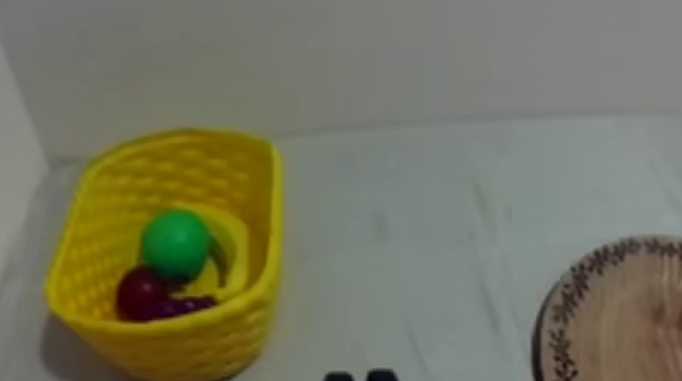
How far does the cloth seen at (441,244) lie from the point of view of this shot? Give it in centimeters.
about 54.8 cm
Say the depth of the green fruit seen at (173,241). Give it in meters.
about 0.487 m
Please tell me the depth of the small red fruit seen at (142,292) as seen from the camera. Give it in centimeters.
about 47.7 cm
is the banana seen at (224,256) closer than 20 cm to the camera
no
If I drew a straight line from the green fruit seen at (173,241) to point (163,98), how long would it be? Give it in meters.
about 0.240 m
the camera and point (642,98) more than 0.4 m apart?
yes
